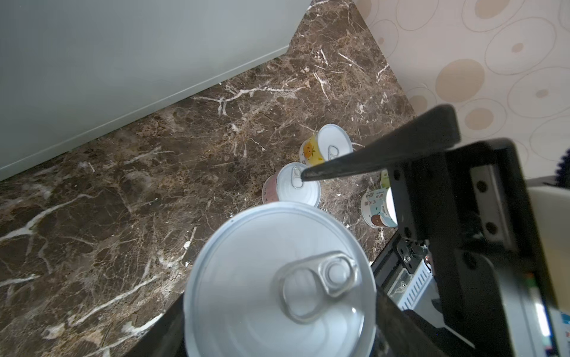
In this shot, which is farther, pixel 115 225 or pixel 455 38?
pixel 455 38

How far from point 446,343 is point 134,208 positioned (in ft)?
1.051

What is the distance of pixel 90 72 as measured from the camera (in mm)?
178

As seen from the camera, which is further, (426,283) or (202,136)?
(426,283)

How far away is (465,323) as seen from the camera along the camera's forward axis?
0.108 meters

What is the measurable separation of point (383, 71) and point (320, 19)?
0.223 metres

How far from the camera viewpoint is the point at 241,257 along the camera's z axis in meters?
0.077

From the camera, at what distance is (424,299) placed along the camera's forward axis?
43.3 centimetres

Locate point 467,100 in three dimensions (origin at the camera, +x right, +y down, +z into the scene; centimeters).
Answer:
(51.3, -20.1, 55.1)

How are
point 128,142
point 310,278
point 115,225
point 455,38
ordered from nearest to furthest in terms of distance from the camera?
point 310,278 → point 115,225 → point 128,142 → point 455,38

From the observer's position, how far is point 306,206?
8.3cm

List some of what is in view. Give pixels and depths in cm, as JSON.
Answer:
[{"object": "yellow can", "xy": [327, 145], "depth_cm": 33.7}]

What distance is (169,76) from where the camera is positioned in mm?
249

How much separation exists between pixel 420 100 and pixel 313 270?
2.453 ft

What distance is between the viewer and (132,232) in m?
0.248

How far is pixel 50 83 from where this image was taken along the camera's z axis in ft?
0.539

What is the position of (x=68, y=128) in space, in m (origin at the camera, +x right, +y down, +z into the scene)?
(-0.229, -0.049, 0.213)

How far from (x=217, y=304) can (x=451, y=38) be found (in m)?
0.751
